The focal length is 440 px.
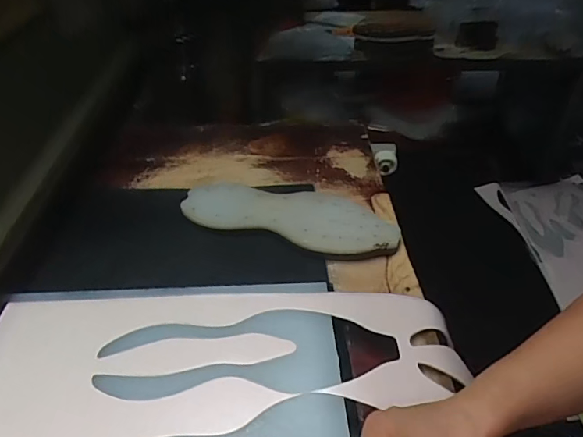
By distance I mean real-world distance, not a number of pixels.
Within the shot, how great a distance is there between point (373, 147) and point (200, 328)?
0.462 metres

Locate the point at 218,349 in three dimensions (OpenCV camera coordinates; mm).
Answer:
(-72, 129, 428)

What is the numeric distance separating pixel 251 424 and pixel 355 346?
0.471 ft

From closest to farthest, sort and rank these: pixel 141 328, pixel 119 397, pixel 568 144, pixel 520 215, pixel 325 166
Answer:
pixel 119 397 < pixel 141 328 < pixel 325 166 < pixel 520 215 < pixel 568 144

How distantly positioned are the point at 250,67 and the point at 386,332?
118.0cm

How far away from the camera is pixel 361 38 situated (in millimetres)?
1374

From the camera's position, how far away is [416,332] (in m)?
0.445

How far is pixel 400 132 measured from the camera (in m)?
1.750

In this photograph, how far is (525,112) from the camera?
148.3cm

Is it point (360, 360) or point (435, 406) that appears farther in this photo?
point (360, 360)

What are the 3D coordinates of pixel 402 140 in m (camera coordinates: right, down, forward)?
(0.447, -0.316, 1.757)

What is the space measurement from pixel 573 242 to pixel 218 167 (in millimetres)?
1160

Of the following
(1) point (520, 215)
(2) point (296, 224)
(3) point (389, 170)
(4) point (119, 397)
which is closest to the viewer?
(4) point (119, 397)

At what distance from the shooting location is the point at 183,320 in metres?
0.457

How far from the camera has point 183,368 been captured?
41.7 centimetres

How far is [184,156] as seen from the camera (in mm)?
720

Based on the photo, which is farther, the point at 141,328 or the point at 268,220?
the point at 268,220

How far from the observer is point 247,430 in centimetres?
37.7

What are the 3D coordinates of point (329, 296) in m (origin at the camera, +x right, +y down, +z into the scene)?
(0.042, 0.086, 0.477)

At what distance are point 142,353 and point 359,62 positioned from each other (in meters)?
1.279

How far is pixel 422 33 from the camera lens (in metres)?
1.461

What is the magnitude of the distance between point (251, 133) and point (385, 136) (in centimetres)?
110.5

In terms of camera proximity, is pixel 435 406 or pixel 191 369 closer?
pixel 435 406
